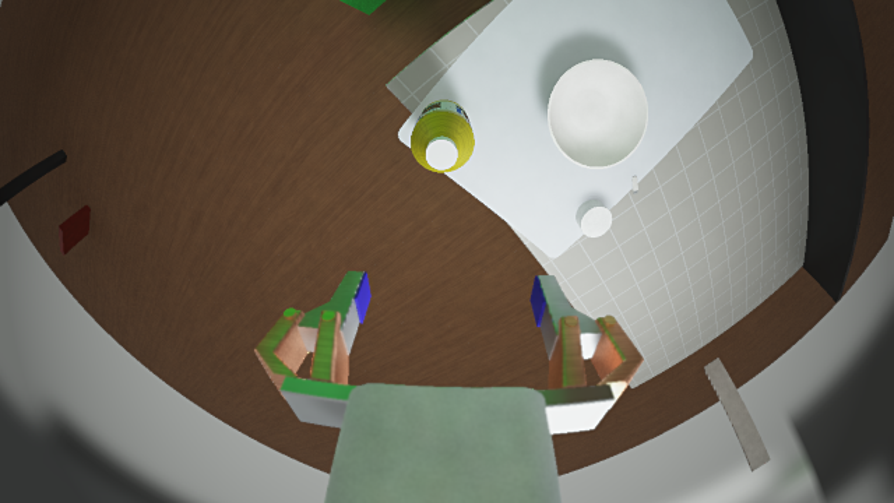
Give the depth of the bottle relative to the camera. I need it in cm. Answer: 30.3
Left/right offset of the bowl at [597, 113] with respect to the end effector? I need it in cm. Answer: 20.5 to the right
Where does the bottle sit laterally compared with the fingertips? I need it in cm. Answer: 1.1 to the left
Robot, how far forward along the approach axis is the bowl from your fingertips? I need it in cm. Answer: 34.5
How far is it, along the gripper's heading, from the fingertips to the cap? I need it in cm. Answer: 32.6
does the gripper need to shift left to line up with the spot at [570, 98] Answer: no
